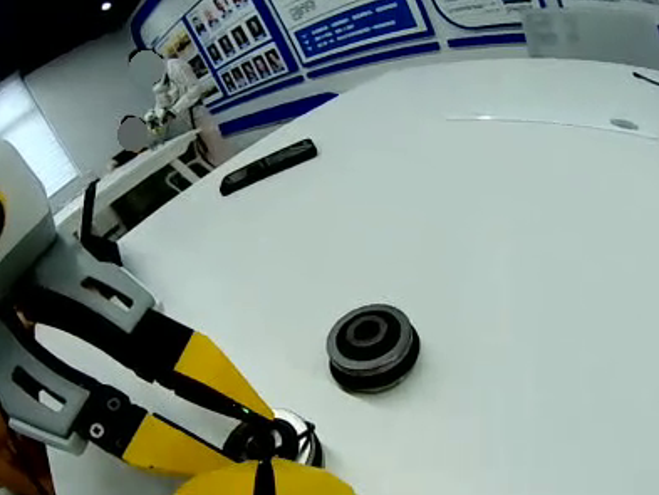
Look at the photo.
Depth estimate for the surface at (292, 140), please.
0.660 meters
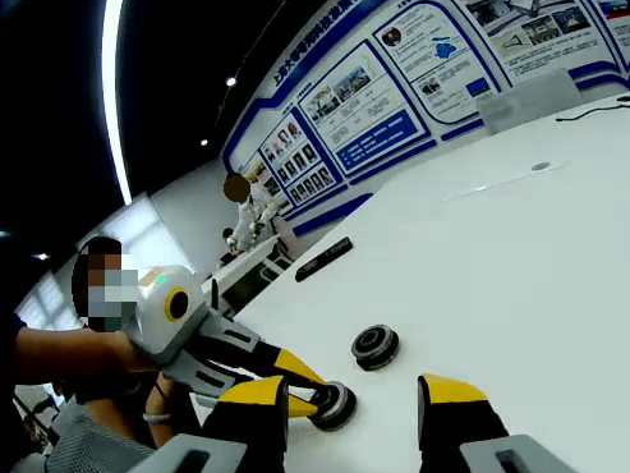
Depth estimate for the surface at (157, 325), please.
0.172 meters
